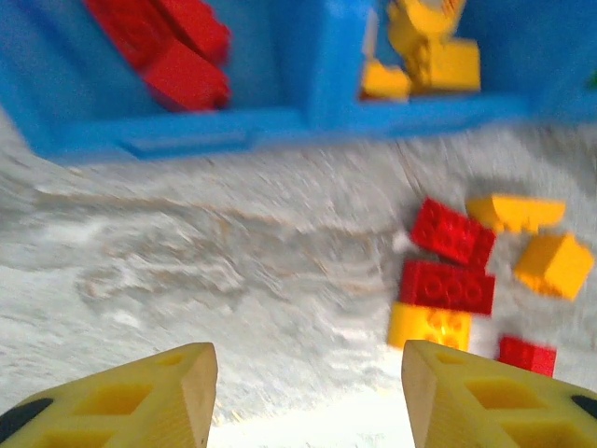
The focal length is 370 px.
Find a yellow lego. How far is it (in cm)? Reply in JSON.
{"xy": [554, 266], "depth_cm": 26.6}
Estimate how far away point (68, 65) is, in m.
0.209
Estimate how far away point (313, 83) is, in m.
0.183
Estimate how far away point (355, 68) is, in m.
0.179
